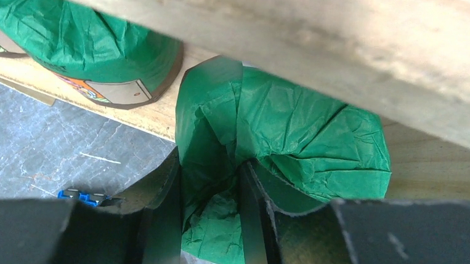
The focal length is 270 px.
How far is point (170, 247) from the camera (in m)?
0.09
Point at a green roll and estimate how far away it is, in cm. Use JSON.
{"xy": [251, 116], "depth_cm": 11.1}
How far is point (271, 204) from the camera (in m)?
0.07
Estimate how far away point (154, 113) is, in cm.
24.8
